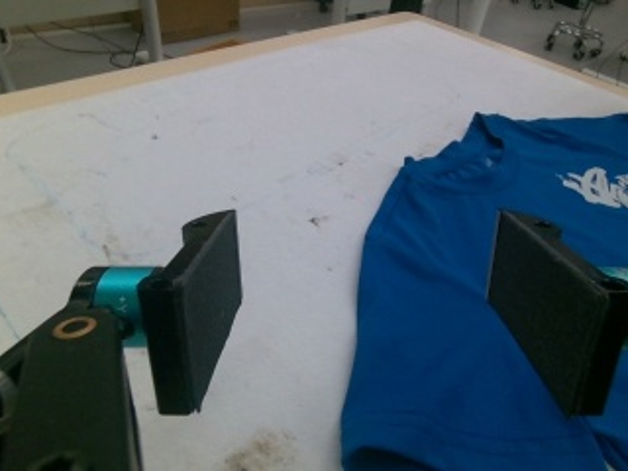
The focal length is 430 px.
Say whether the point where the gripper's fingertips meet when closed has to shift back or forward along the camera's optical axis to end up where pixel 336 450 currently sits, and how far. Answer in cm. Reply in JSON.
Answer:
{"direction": "forward", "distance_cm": 6.3}

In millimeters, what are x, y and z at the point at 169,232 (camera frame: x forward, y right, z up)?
(262, -88, 2)

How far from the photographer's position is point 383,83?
49.0cm

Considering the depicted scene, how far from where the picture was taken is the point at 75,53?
2.109 metres

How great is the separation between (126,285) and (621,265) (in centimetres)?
31.5

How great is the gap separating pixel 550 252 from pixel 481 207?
24.6cm

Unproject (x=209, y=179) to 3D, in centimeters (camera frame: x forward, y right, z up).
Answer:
(30.8, -7.5, 4.0)

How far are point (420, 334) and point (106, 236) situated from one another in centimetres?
18.8

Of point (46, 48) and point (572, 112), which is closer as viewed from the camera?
point (572, 112)

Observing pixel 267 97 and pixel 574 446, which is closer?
pixel 574 446

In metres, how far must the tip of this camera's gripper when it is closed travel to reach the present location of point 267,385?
0.107

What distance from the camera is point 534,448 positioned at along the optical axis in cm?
18.2

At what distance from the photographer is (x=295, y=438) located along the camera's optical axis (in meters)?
0.176

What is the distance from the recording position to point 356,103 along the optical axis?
43.8cm

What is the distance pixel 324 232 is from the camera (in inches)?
10.97

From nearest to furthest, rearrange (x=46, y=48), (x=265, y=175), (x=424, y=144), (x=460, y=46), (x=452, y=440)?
(x=452, y=440) < (x=265, y=175) < (x=424, y=144) < (x=460, y=46) < (x=46, y=48)

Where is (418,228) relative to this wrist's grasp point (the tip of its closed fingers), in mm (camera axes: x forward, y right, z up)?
(170, 56, 11)

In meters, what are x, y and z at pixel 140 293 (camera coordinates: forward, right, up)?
(0.071, -0.029, -0.010)

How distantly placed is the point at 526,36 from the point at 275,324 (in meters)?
3.718

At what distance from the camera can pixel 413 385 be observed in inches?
7.87

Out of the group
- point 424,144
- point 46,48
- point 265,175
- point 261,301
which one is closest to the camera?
point 261,301

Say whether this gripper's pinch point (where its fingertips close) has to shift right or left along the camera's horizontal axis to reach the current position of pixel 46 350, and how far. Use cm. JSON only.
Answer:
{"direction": "left", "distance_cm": 5.2}

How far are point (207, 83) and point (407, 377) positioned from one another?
0.353 metres

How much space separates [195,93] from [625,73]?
130.40 inches

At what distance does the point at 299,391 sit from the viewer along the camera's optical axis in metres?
0.192

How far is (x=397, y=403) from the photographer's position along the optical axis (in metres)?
0.192

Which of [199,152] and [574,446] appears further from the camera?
[199,152]
